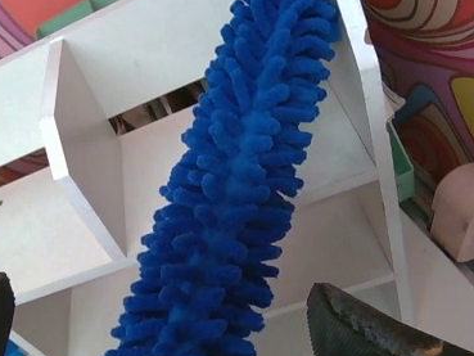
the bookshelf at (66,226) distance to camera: 0.425 meters
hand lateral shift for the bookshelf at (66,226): left 0.083 meters
